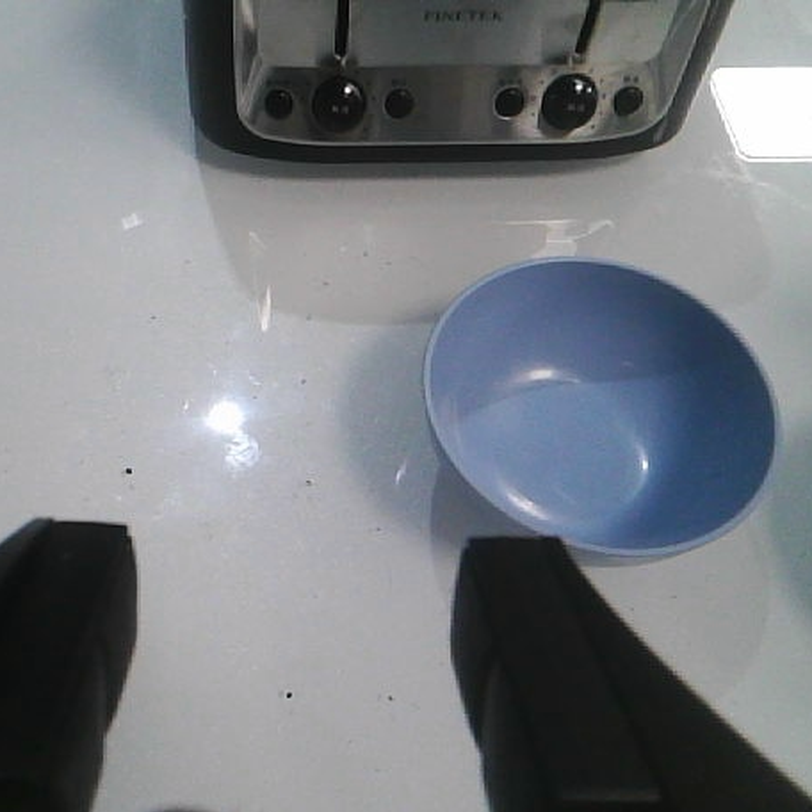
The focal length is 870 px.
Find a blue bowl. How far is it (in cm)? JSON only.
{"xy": [597, 401], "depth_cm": 39.1}
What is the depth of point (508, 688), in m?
0.086
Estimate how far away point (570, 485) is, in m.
0.371
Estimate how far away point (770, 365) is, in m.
0.411
